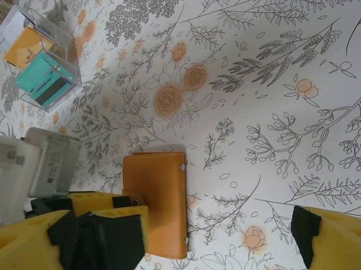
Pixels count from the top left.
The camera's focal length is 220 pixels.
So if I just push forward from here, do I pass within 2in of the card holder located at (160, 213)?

no

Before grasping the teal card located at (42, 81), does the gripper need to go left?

yes

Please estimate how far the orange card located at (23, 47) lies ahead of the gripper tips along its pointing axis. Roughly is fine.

29cm

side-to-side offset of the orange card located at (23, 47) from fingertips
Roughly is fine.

24cm to the left

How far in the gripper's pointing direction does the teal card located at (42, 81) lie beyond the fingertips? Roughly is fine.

28cm

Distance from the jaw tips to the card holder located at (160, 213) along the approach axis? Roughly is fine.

10cm

